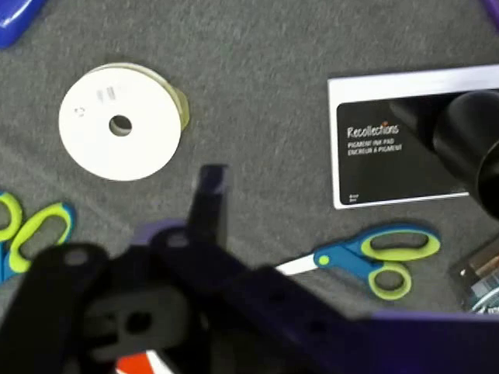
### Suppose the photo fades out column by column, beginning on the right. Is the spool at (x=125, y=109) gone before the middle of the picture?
No

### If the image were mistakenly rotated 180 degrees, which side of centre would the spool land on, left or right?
Right

